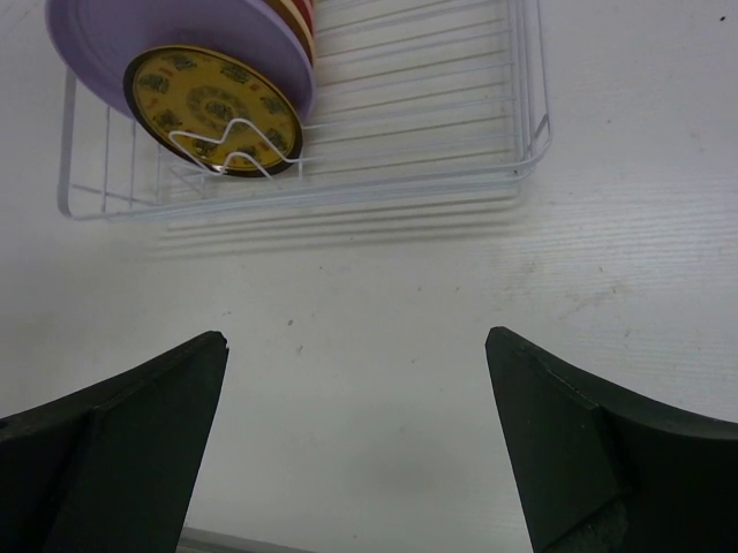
jaw tips to the lavender plate near (98, 35) forward along the tool axis: 283mm
the tan-yellow plate near (190, 89) fingertip range: 320mm
side shift to align with the lavender plate near (98, 35): left by 201mm
